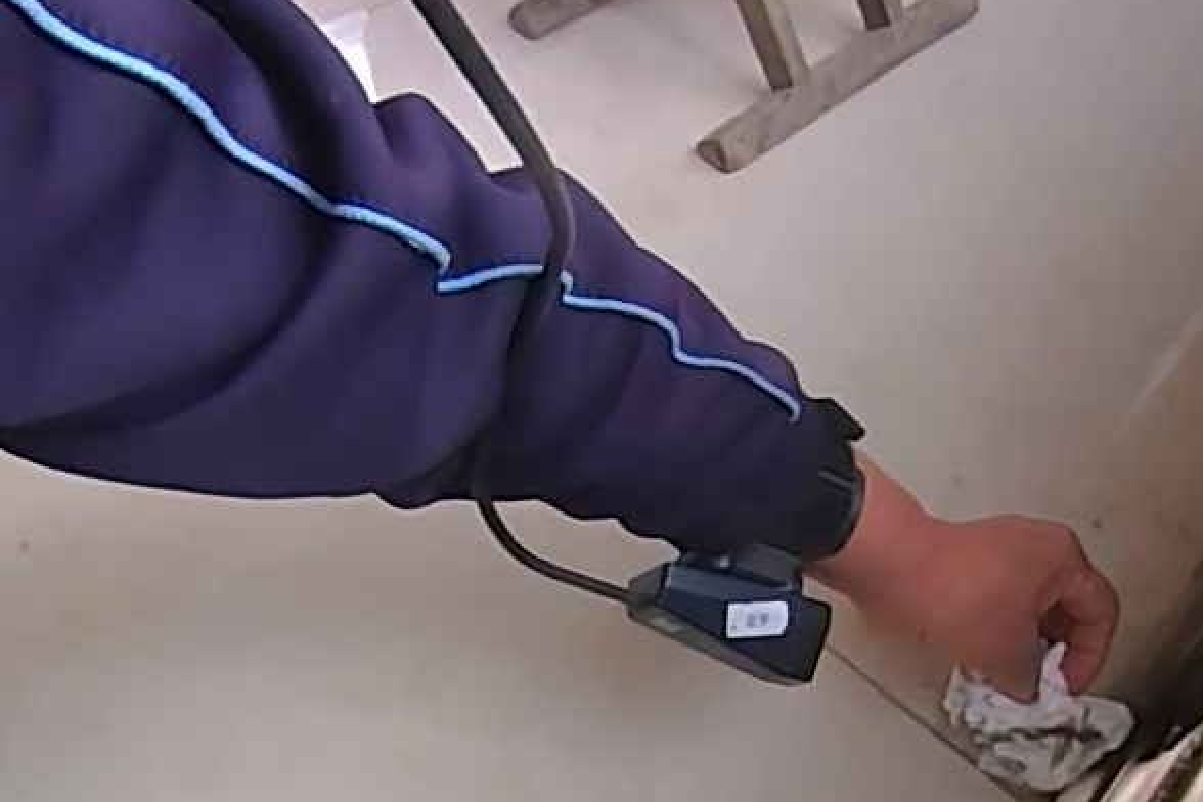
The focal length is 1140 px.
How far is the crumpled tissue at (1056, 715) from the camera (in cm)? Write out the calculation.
Edges: (954, 671), (1075, 783)
Real size ≈ 7.3 cm
Apparent size = √((1075 − 954)² + (783 − 671)²) = 165 px
Distance from the camera = focal length × real size / apparent size = 1140 × 7.3 / 165 = 50.4 cm
